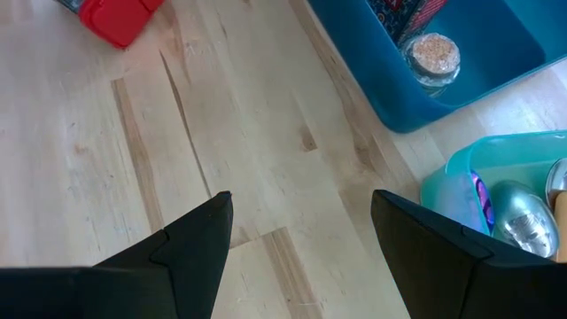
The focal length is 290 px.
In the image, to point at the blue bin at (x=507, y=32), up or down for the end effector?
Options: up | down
up
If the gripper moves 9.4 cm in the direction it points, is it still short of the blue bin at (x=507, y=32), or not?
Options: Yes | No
Yes
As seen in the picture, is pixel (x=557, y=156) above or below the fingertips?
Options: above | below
above
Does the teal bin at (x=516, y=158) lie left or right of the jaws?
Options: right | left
right
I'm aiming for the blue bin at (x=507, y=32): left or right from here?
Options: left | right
right
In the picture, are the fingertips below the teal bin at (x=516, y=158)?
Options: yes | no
yes
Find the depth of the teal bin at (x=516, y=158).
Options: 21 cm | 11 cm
21 cm
